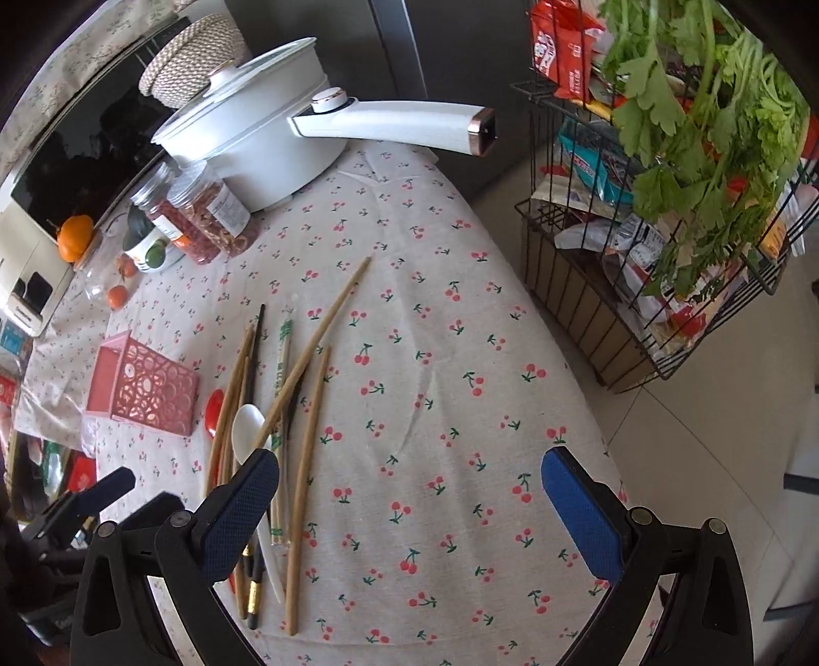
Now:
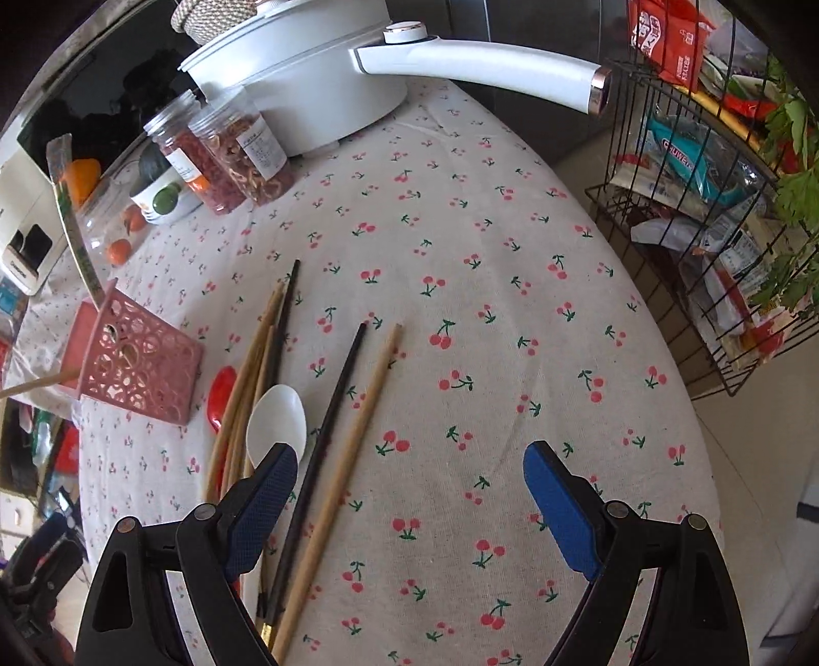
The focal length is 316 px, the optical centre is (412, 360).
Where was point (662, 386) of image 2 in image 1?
[540, 379]
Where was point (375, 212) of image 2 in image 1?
[318, 260]
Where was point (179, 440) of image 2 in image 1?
[185, 448]
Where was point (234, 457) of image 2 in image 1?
[225, 458]
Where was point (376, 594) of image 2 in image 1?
[326, 547]
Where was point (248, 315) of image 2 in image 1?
[229, 350]
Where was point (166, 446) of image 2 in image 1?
[175, 455]
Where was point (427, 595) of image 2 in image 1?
[360, 546]
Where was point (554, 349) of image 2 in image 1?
[444, 358]
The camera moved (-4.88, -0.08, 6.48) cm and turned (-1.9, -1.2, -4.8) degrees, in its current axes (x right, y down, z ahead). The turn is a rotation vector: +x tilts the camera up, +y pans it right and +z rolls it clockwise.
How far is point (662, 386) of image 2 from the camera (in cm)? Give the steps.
Match in image 1: (540, 379)
Lens distortion: too large to triangulate
Depth by eye: about 13.4 cm
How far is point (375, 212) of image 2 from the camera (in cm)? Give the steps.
Match in image 1: (318, 260)
Lens distortion: too large to triangulate
Depth by eye: about 22.1 cm
